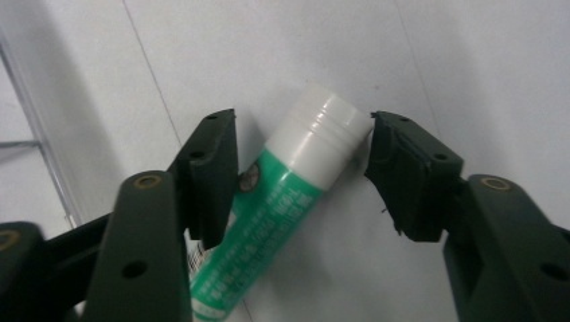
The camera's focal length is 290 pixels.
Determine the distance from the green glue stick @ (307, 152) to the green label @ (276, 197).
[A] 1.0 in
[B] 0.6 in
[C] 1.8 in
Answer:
B
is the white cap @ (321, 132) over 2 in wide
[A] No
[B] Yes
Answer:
A
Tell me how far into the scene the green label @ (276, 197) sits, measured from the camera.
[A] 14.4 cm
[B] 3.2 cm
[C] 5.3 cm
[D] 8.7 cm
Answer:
D
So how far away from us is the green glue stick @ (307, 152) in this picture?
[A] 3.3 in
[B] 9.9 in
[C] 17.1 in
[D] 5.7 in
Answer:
A
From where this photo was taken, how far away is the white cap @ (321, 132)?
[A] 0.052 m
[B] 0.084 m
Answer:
B
